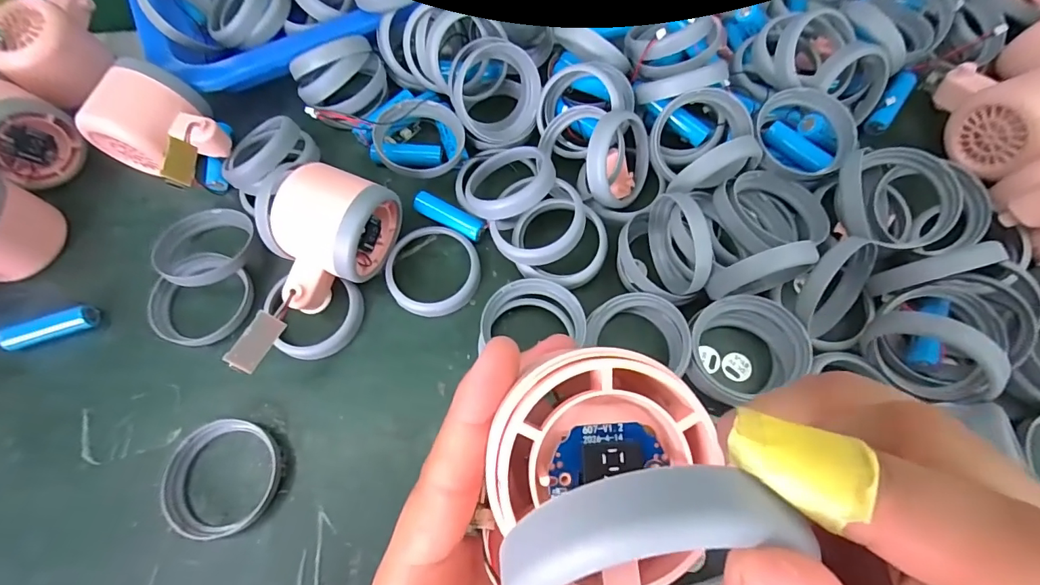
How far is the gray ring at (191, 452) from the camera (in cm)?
25.3
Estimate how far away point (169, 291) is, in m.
0.29
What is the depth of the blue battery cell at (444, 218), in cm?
30.6
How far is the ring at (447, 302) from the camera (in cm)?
29.5
